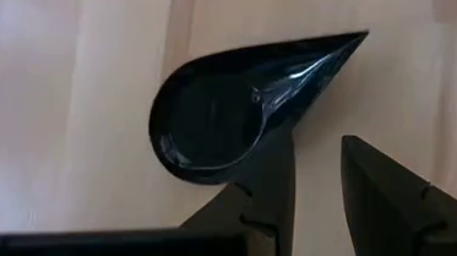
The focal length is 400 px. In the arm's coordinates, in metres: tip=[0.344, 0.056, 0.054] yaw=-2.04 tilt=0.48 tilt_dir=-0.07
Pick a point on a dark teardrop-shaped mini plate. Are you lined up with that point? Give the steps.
Dark teardrop-shaped mini plate: pixel (239, 108)
Spot straight below the gripper: (335, 141)
Offset right in the picture ≈ -0.033 m
Offset up in the picture ≈ 0.012 m
Picture right, in the arm's axes = (cos(yaw), sin(yaw)) = (cos(-2.04), sin(-2.04)) = (-0.452, -0.892)
Picture up, in the arm's axes = (-sin(yaw), cos(yaw)) = (0.892, -0.452)
Move = offset right × picture right + offset up × picture up = -0.033 × (-0.452, -0.892) + 0.012 × (0.892, -0.452) = (0.026, 0.024) m
Target = tip + move = (0.344, 0.056) + (0.026, 0.024) = (0.370, 0.080) m
Length of the move = √(0.026² + 0.024²) = 0.035 m
Lined up (within 0.02 m)? 0.035 ≥ 0.02, so no
